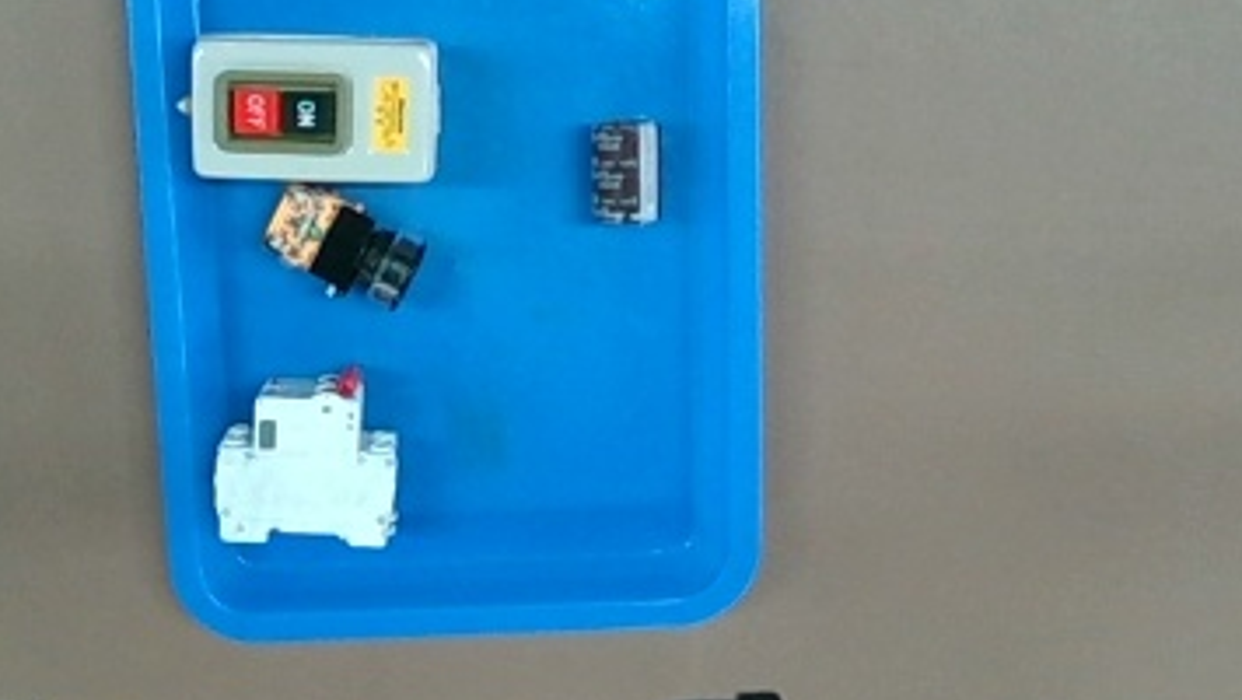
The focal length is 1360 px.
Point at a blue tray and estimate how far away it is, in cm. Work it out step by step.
Pixel: (568, 376)
Opposite edges: (147, 265), (759, 243)
Apparent size = √((759 − 147)² + (265 − 243)²) = 612 px
True size ≈ 26.4 cm
Depth = focal length × true size ÷ apparent size = 1360 × 26.4 ÷ 612 = 58.7 cm
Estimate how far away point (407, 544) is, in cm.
63.6
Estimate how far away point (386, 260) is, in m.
0.59
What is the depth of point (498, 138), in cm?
60.5
